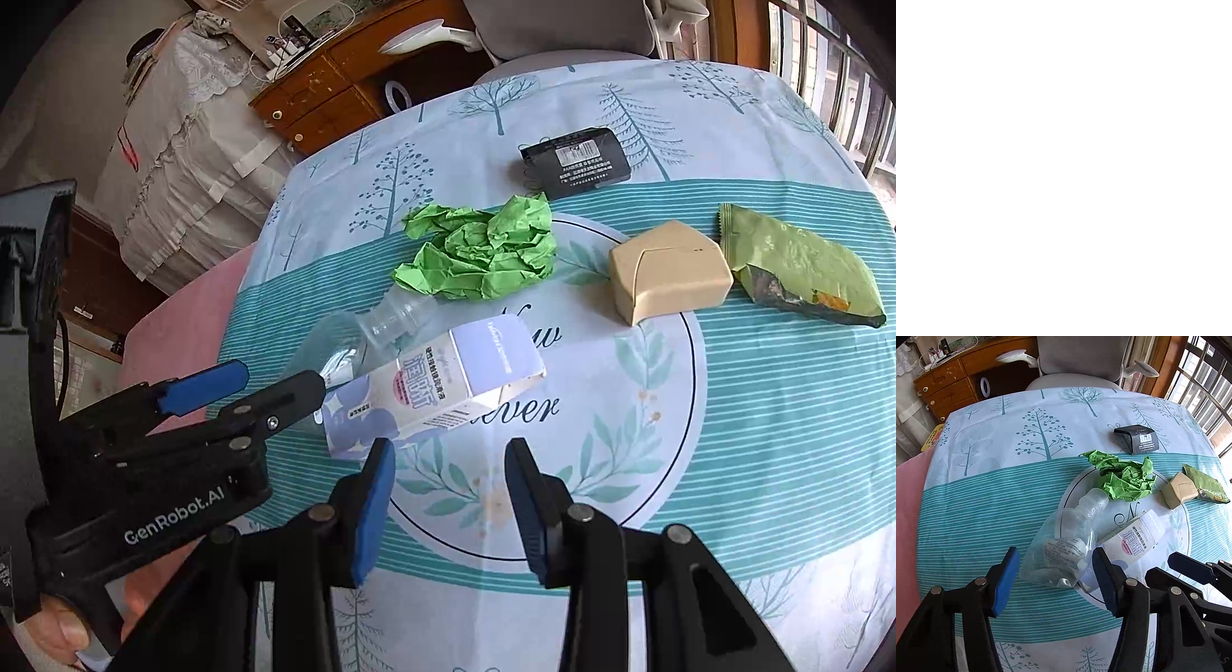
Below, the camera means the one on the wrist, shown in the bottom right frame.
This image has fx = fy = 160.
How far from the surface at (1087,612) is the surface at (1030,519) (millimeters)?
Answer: 128mm
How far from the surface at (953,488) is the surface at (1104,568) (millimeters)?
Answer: 224mm
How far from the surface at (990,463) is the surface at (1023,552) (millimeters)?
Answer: 136mm
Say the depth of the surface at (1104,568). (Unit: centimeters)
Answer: 9cm
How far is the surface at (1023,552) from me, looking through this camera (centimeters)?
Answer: 17cm
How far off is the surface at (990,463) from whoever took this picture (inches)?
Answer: 8in
